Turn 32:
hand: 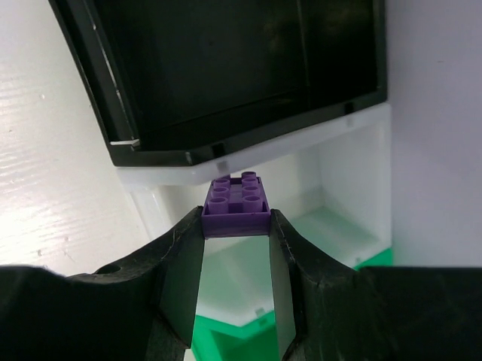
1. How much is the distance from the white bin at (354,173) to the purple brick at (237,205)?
12.8 cm
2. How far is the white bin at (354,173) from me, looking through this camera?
23.7 cm
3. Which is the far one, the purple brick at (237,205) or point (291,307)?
the purple brick at (237,205)
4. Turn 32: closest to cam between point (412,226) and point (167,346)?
point (167,346)
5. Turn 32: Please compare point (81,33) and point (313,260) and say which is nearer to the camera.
point (313,260)
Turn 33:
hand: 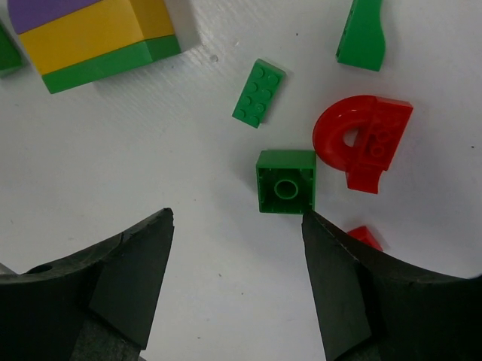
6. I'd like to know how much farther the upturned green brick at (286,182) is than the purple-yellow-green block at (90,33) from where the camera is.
3.8 cm
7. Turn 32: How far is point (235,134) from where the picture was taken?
16.6 cm
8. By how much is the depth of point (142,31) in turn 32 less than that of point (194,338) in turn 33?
11.5 cm
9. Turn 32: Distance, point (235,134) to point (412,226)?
15.8 cm
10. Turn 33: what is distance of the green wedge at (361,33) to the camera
12.4 cm
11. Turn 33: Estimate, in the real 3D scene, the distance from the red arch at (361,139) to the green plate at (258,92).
5.7 cm
